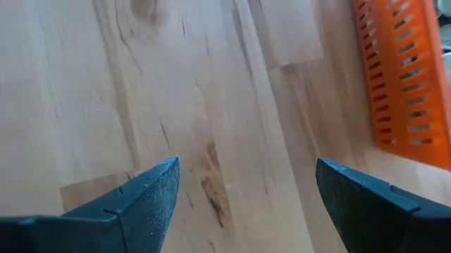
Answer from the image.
[INFO] claw tip to the orange basket seen at (397, 22) distance (inches): 4.4
